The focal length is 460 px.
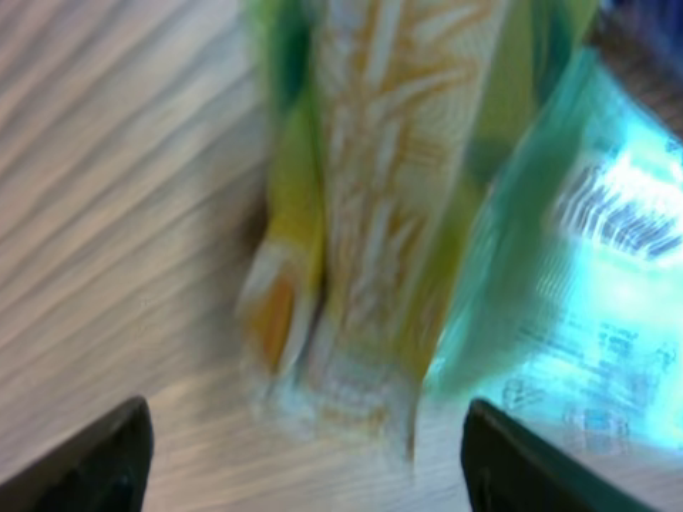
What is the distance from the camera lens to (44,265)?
13.7 centimetres

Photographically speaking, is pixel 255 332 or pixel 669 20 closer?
pixel 669 20

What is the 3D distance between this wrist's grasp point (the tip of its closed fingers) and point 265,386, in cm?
5.7

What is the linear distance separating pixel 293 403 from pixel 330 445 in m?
0.021

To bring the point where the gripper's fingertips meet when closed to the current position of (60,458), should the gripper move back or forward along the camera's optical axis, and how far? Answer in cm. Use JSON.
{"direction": "back", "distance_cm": 3.1}

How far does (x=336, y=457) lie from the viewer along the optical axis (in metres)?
0.158

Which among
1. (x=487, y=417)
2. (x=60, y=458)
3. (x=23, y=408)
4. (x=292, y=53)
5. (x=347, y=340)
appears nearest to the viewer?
(x=60, y=458)

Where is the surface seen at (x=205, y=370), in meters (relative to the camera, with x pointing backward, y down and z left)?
(-0.148, 0.037, 0.045)

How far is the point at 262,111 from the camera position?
0.378 ft

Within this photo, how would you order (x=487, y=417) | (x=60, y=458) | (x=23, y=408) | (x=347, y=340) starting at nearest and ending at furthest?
(x=60, y=458)
(x=487, y=417)
(x=347, y=340)
(x=23, y=408)

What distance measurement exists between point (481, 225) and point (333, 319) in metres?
0.047

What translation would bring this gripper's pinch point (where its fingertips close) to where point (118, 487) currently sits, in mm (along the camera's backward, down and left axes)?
(17, 6, 31)

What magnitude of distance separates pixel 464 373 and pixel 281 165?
0.079 metres

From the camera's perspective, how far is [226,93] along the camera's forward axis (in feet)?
0.374

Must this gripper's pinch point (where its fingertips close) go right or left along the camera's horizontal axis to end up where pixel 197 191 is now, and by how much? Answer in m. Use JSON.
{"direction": "left", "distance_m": 0.032}

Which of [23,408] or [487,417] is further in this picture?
[23,408]

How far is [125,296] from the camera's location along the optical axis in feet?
0.457

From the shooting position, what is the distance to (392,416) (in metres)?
0.149

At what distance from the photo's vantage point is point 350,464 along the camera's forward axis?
0.159 m

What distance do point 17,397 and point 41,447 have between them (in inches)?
0.94

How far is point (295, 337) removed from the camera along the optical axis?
135mm

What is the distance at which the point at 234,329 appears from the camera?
141 mm

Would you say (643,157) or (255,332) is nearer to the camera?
(643,157)

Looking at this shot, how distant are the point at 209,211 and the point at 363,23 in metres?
0.062

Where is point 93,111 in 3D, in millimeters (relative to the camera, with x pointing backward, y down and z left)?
(-118, -39, 66)

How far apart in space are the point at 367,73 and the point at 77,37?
7.4cm

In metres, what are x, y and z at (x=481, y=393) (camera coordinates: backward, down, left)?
(-0.141, 0.041, -0.041)
